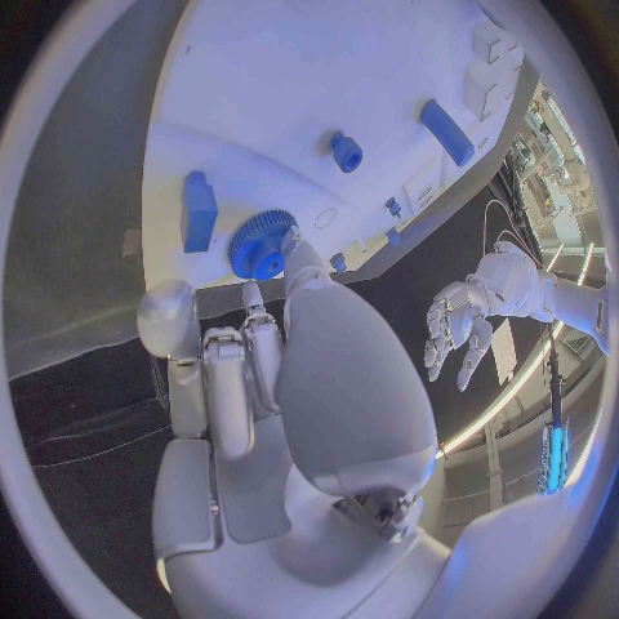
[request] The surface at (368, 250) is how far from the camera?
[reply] The camera is 0.319 m from the surface at (368, 250).
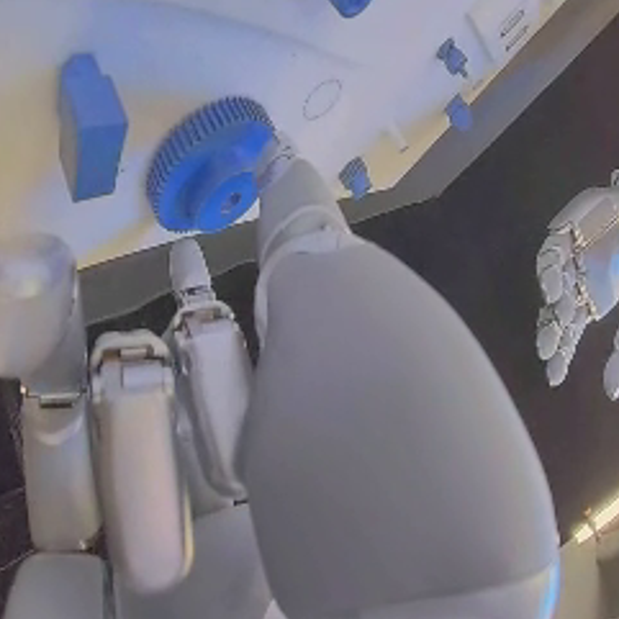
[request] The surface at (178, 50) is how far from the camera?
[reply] The camera is 0.089 m from the surface at (178, 50).
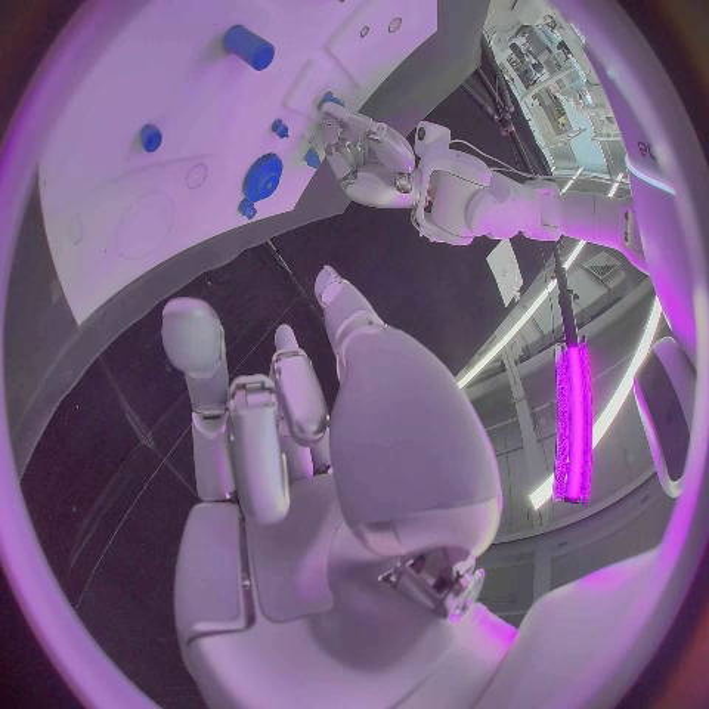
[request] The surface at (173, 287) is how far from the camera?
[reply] The camera is 0.213 m from the surface at (173, 287).
